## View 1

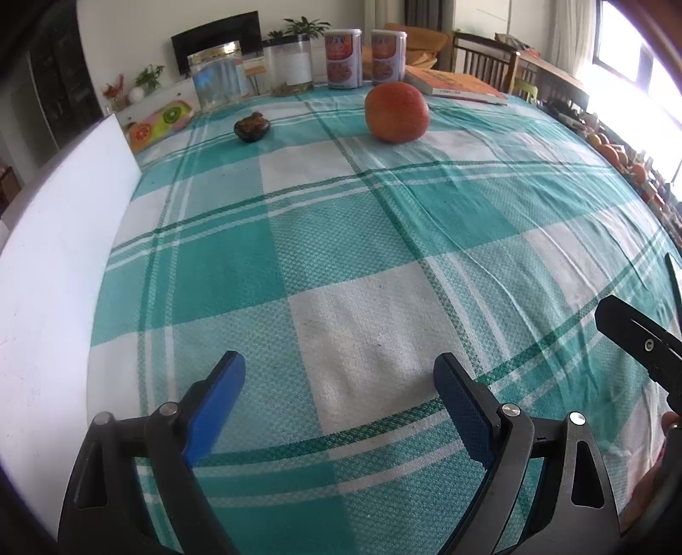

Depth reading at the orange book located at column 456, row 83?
The orange book located at column 456, row 83 sits about 14.6 inches away.
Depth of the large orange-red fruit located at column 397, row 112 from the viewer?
Looks like 8.0 inches.
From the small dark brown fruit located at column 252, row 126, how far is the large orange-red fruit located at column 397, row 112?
Approximately 6.3 inches.
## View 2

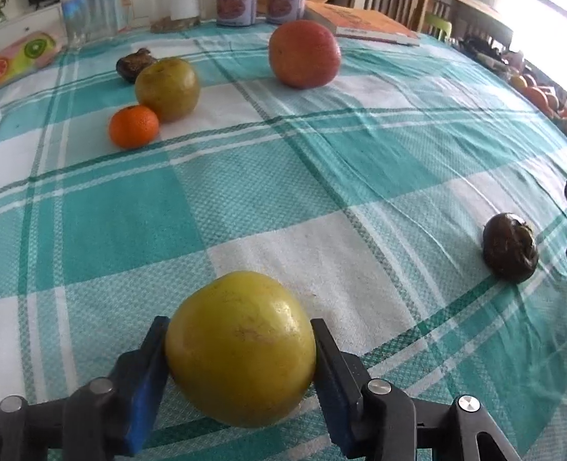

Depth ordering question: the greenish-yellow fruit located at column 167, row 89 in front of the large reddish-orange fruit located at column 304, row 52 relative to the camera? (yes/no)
yes
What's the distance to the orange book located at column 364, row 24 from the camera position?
17.9 inches or so.
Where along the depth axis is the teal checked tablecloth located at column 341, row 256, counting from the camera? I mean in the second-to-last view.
Somewhere near 6.3 inches.
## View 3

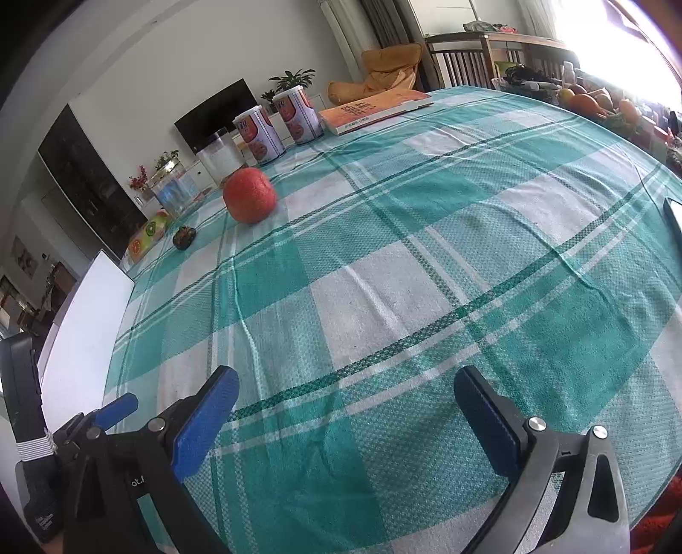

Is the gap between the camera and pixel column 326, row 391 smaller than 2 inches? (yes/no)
no
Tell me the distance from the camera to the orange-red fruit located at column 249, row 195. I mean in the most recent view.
It's roughly 10.3 inches from the lens.
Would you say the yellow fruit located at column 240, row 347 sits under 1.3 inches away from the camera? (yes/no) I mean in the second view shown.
no
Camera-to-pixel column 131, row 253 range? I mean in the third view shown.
17.9 inches, roughly.
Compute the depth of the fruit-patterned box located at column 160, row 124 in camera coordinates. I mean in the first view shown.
11.8 inches or so.
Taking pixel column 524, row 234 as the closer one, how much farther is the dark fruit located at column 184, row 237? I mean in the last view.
Depth difference is 7.8 inches.
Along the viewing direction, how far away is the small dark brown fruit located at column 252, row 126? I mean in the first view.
Maybe 9.8 inches.
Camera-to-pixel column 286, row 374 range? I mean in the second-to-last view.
It's about 3.3 inches away.
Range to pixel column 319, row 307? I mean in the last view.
It's 7.1 inches away.
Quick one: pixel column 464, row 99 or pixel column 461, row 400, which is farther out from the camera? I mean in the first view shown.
Pixel column 464, row 99 is farther.
